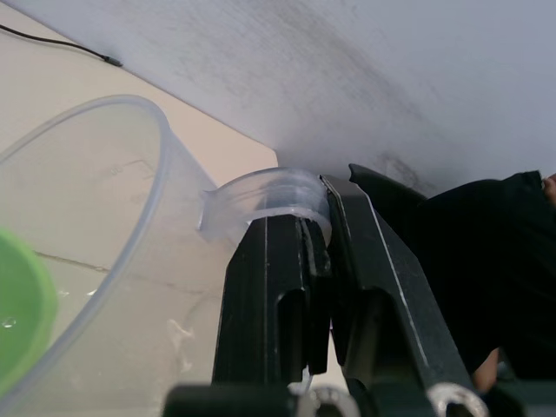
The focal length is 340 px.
- Tell me how much more distant the surface at (89,23) is than the surface at (267,188).
A. 30.9 inches
B. 16.4 inches
- B
- In the actual world, the surface at (249,112) is how far from the surface at (227,122)?
A. 1.3 inches
B. 1.9 inches
- B
- How far apart are the surface at (89,23) and the surface at (359,71) in real space, point to point?
A. 18.0 inches
B. 12.6 inches
- A
- Range to the surface at (257,141)?
A. 49.0 inches
B. 27.5 inches
C. 87.3 inches
- B
- In the actual world, the surface at (257,141) is how far from the surface at (38,26)?
A. 7.5 inches
B. 15.4 inches
C. 1.8 inches
D. 3.6 inches
- B
- What depth would a depth sensor at the camera report for the surface at (227,122)?
A. 13.2 inches
B. 6.8 inches
C. 25.6 inches
D. 49.8 inches
- C
- From the camera, how far is the surface at (38,26)?
A. 9.7 inches
B. 19.0 inches
- B
- Say the depth of the surface at (249,112).
A. 14.0 inches
B. 25.5 inches
- B
